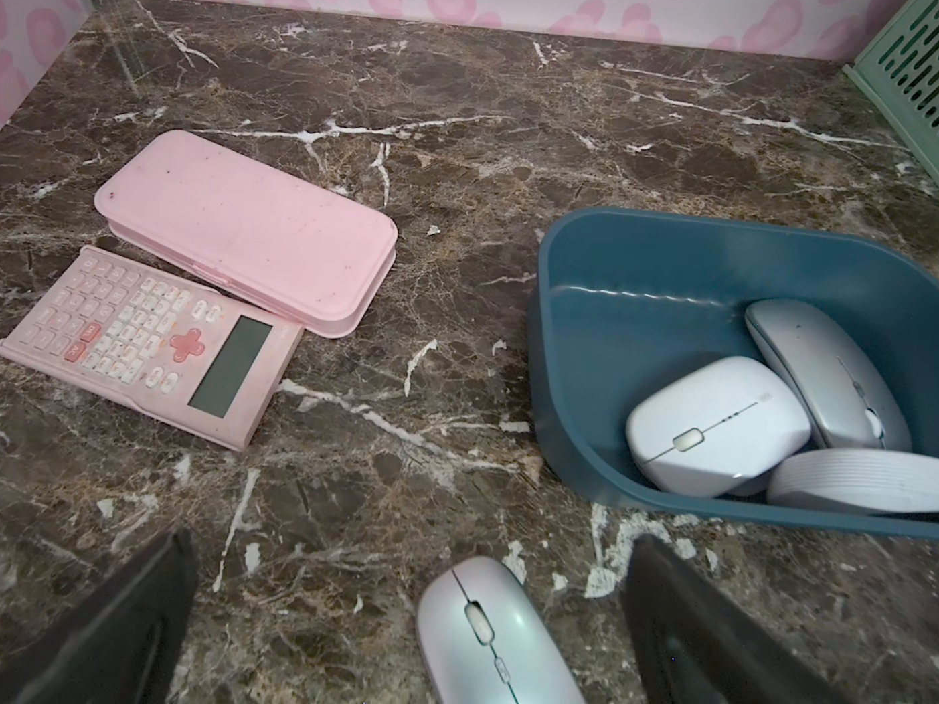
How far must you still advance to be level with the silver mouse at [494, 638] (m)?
0.053
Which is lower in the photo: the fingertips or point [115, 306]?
the fingertips
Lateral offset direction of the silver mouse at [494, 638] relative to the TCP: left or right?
right
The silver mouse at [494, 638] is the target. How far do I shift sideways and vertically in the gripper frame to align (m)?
right 0.040 / down 0.127
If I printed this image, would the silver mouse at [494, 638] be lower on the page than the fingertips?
yes
